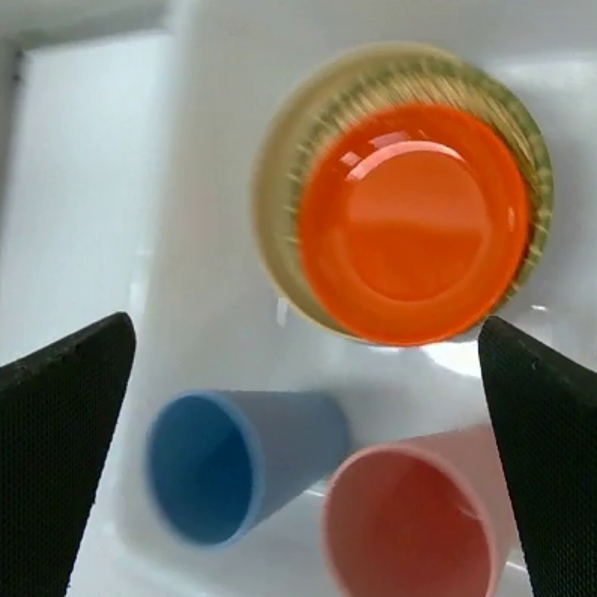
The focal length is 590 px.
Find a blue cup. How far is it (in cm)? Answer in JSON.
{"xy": [232, 454], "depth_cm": 38.7}
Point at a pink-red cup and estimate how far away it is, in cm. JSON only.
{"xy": [420, 522], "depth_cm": 30.1}
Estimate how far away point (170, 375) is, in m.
0.390
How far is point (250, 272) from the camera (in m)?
0.443
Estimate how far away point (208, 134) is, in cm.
40.5
